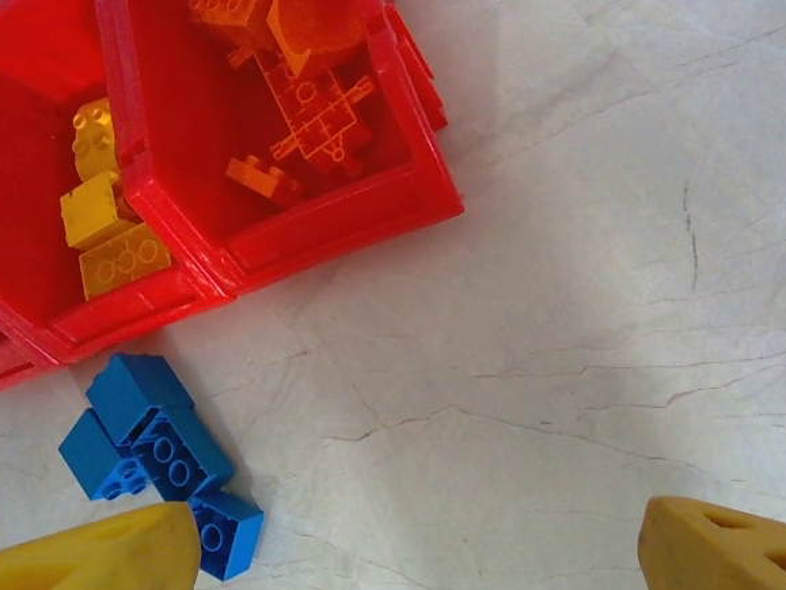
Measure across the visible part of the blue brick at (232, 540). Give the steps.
Physical size ≈ 4.2 cm
Opposite edges: (223, 491), (239, 574)
Size in the image = √((239 - 223)² + (574 - 491)²) = 85 px
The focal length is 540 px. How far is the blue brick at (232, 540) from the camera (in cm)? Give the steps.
Depth = focal length · physical size / size in the image = 540 · 4.2 / 85 = 26.7 cm
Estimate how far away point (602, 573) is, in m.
0.216
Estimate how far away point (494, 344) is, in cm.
24.1
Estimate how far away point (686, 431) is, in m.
0.210
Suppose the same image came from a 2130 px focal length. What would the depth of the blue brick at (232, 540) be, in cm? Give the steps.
Depth = focal length · physical size / size in the image = 2130 · 4.2 / 85 = 105.2 cm
